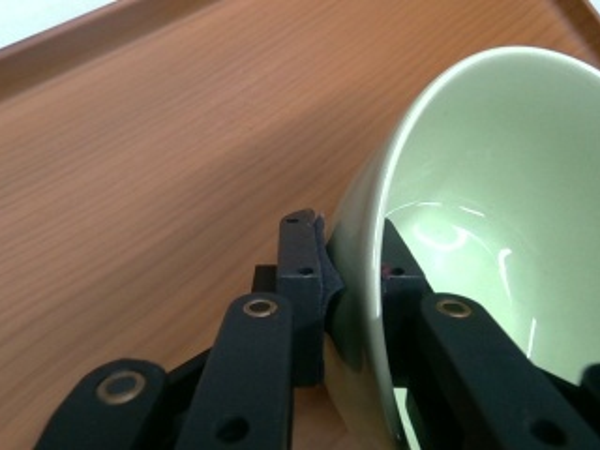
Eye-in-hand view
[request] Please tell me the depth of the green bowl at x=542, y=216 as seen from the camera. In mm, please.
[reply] approximately 151mm
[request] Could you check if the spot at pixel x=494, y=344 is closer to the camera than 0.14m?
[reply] yes
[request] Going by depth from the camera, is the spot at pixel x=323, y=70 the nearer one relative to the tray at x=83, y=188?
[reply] no
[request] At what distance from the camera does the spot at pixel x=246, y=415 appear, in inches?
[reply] approximately 2.0in
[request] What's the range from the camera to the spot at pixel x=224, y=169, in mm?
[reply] approximately 143mm
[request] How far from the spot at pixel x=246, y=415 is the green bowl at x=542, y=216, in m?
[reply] approximately 0.141m
